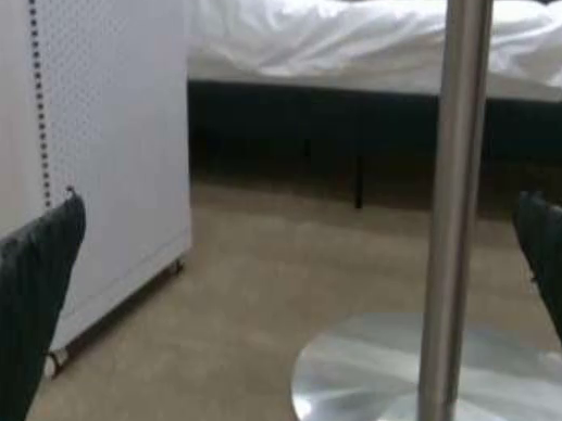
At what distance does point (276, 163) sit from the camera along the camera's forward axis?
2.480m

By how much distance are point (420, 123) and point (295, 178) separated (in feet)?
1.946

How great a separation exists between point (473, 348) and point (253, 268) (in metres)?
0.613

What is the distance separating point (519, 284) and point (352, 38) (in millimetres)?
827

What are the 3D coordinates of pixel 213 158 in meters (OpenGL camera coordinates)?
(-0.328, 0.187, -2.533)

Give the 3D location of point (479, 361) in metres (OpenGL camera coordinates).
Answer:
(0.402, -0.231, -1.085)

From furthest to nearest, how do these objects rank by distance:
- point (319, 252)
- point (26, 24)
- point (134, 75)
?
point (319, 252) > point (134, 75) > point (26, 24)

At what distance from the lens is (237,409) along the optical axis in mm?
971

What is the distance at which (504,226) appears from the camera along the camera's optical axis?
1.789m

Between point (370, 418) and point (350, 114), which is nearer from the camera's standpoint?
point (370, 418)

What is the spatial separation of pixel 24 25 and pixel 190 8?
3.977 ft

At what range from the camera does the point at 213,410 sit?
96.2 cm

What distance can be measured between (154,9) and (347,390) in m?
0.746

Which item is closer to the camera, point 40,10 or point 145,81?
point 40,10

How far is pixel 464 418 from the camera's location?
0.937 meters

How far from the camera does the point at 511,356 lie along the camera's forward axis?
1.104 metres

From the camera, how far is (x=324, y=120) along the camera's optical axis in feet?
6.472

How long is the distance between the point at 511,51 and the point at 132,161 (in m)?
1.234

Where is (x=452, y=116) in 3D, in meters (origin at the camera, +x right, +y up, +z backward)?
(0.273, 0.113, -0.858)

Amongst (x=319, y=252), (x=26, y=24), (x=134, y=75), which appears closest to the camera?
(x=26, y=24)

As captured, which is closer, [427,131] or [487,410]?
[487,410]

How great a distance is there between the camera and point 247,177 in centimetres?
225.7

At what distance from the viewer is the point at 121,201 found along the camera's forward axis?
1.137m
